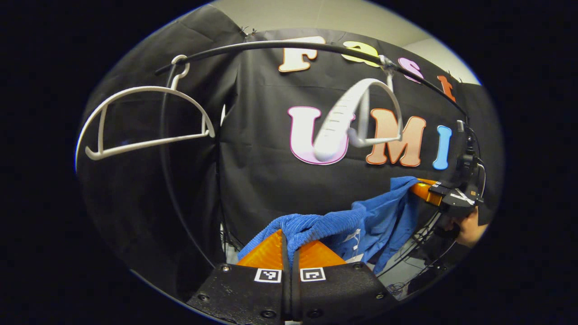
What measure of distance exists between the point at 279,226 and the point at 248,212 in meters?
0.676

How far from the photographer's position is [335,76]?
548mm

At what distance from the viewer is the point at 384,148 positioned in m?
0.550

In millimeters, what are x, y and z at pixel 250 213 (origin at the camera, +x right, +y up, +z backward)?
(-211, -309, -731)

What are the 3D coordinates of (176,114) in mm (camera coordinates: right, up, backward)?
(-385, 191, -353)

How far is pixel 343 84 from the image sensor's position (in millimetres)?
549

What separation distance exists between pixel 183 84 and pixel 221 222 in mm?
858

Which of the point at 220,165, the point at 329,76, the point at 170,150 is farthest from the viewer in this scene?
the point at 220,165

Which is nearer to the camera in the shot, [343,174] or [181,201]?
[181,201]

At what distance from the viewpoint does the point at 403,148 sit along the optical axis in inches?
20.68

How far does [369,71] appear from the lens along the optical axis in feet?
1.599

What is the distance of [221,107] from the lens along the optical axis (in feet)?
1.941

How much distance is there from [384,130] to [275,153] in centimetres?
51.7

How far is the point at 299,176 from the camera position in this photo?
65.7cm

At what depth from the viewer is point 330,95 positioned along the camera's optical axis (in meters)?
0.579

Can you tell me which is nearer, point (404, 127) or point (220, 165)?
point (404, 127)

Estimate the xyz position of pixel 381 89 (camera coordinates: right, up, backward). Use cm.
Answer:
(44.2, 40.9, -49.9)

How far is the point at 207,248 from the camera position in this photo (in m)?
0.606

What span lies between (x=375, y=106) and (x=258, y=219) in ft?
2.883

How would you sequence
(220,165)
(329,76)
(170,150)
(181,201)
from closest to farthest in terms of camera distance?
1. (170,150)
2. (181,201)
3. (329,76)
4. (220,165)

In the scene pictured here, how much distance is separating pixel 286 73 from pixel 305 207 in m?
0.769

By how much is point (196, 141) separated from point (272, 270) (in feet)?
1.984
